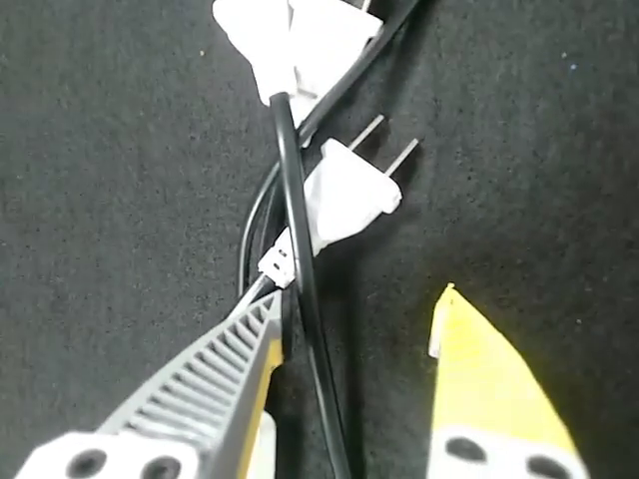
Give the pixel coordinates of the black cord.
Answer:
(299,259)

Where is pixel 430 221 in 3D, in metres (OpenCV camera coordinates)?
(0.032, -0.003, 0.119)

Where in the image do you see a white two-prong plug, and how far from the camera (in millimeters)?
(349, 190), 117 millimeters

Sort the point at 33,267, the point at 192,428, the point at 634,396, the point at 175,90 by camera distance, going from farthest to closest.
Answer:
the point at 33,267 → the point at 175,90 → the point at 634,396 → the point at 192,428

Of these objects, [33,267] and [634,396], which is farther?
[33,267]

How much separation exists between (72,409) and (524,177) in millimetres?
162

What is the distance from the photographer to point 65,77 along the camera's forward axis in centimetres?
15.1

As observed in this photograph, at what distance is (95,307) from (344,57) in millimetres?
113

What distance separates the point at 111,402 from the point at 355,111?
0.407 ft

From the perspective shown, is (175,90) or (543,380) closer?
(543,380)

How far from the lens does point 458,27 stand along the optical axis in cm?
11.4

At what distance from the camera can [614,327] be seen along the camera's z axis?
0.355ft

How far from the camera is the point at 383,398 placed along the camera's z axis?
0.412ft

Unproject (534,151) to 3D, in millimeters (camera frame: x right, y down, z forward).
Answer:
(55, -20, 111)

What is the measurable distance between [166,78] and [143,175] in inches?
1.21

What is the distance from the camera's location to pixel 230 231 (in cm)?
13.6

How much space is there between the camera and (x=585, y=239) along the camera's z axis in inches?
4.28

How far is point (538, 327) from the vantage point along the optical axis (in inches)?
4.46

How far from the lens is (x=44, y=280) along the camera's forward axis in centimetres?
15.9
